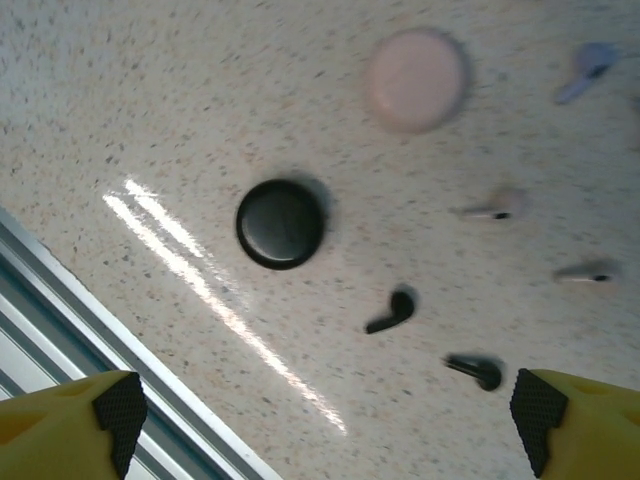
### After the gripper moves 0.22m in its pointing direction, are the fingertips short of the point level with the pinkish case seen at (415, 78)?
no

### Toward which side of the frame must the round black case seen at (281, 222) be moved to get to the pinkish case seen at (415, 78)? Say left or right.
right

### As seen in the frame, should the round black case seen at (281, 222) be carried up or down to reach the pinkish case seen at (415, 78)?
up

